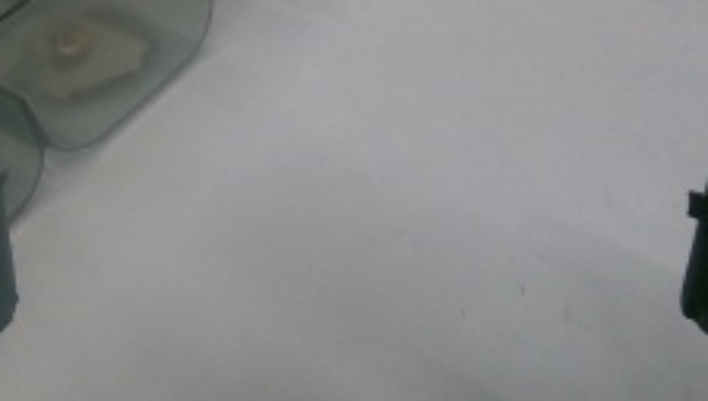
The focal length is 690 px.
Relative to the camera, point (554, 260) sits at a depth of 14.1cm.
Relative to the camera, point (191, 257) sits at a depth of 14.3cm.
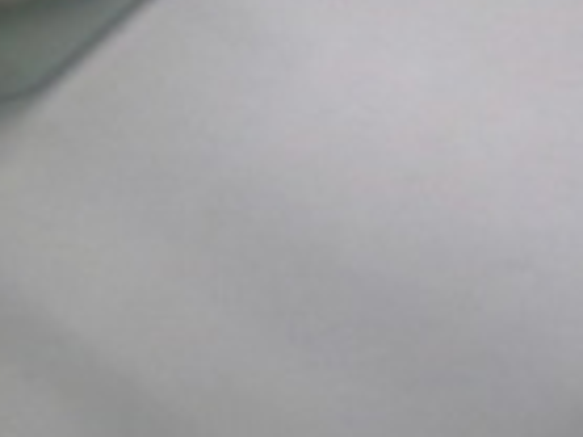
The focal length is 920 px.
Relative to the camera, point (249, 266) sits at a depth of 12.4cm.
Relative to the camera, point (245, 119) sits at a depth of 13.8cm.
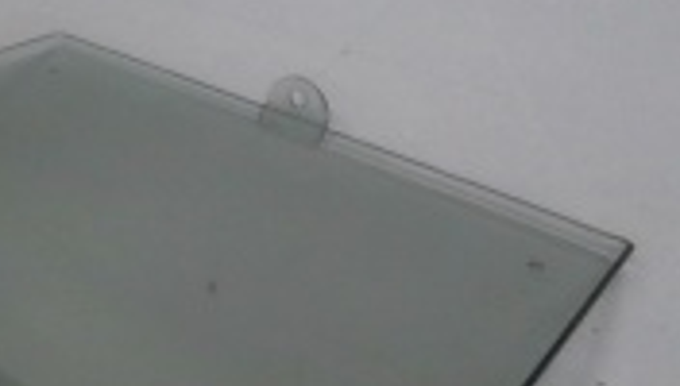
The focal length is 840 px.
Relative to the camera, point (179, 117) sits at a depth of 23.7cm.
Relative to the camera, point (604, 194) sits at a depth of 21.0cm.
